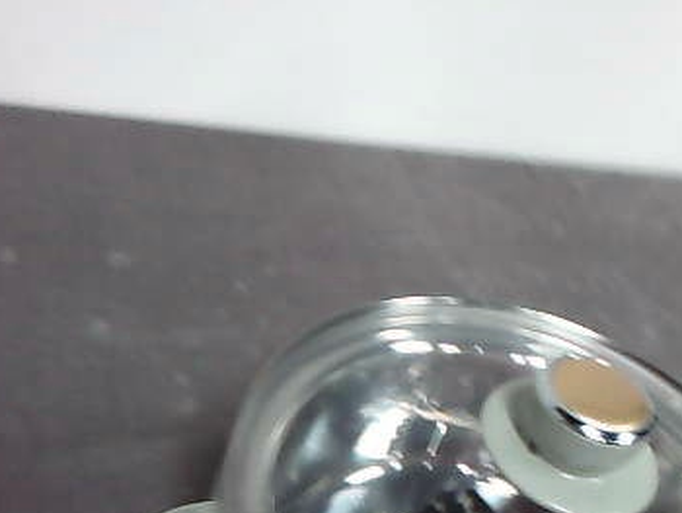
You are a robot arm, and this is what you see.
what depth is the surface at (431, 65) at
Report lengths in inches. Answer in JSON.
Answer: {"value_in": 31.8}
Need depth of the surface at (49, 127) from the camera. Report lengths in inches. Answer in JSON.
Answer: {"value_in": 28.6}
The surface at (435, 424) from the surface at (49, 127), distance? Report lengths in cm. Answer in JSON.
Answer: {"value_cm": 45.5}
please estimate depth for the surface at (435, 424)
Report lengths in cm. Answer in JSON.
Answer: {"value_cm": 39.6}
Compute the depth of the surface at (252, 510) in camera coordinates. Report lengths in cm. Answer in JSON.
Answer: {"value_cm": 29.8}
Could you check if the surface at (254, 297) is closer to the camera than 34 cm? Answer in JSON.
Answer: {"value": false}
